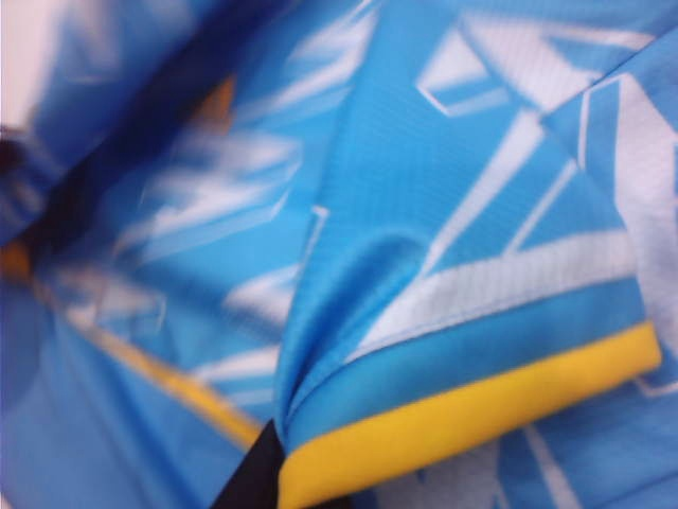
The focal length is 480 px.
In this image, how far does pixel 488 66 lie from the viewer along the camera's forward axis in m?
0.193

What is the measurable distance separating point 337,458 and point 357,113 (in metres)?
0.155

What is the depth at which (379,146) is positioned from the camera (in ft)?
0.641

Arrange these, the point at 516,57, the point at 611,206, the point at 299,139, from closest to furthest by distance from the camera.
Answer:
1. the point at 611,206
2. the point at 516,57
3. the point at 299,139

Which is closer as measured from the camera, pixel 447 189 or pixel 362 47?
pixel 447 189

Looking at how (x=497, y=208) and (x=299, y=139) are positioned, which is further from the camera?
(x=299, y=139)

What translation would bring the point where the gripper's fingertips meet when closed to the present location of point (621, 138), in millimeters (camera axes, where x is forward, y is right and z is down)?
(68, 102, -76)

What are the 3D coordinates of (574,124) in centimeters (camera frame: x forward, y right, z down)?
(17.2, 8.1, -4.6)

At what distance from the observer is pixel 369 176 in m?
0.189

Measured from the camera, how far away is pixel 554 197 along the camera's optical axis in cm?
16.0

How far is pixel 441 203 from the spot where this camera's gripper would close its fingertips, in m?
0.102

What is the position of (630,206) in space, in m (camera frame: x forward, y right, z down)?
(0.155, 0.092, -0.015)

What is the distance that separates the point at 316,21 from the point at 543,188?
0.146m

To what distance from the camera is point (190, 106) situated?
0.266 meters

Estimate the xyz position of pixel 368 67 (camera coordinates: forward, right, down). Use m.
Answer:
(0.216, 0.010, -0.083)

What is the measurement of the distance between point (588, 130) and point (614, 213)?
1.29 inches

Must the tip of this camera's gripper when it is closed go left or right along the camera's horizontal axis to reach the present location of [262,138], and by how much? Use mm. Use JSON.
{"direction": "left", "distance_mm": 32}

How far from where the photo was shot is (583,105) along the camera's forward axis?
0.174 m

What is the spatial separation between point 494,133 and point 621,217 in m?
0.053

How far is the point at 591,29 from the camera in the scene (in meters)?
0.178

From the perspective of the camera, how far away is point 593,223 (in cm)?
15.5

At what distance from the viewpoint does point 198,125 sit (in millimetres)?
262

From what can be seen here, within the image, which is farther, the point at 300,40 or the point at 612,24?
the point at 300,40

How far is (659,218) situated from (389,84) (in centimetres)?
11.5

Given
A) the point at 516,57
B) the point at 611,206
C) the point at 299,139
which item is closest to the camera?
the point at 611,206

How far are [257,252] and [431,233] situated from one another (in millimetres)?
87
